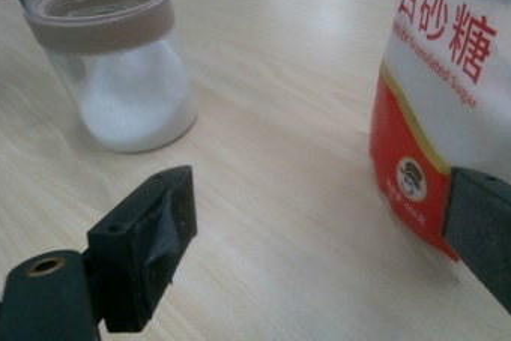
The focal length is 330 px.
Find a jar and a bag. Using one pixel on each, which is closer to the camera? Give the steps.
Jar: at (120, 63), depth ~ 18.7 cm
Bag: at (474, 86), depth ~ 12.0 cm
Comparison: 12.0 < 18.7
Closer to the camera: bag
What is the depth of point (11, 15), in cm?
42.3
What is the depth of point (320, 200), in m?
0.201
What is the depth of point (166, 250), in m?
0.078
